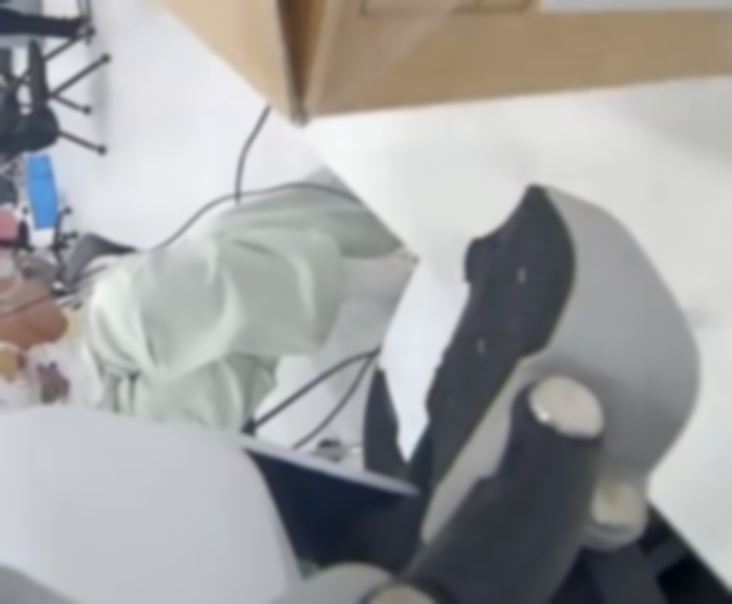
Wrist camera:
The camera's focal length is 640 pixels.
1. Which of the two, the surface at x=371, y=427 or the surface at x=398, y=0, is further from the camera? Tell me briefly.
It would be the surface at x=371, y=427.
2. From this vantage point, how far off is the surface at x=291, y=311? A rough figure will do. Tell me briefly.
Approximately 90 cm.
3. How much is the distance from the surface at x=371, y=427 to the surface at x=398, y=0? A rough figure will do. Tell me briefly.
Around 83 cm, point to point.
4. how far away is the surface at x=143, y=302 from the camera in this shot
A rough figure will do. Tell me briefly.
The depth is 84 cm.
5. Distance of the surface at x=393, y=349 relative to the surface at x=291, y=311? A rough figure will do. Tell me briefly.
It comes to 15 cm.
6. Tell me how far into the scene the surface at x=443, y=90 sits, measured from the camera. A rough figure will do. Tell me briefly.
I'd say 17 cm.
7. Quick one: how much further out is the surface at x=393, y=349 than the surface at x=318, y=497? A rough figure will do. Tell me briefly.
23 cm, approximately.
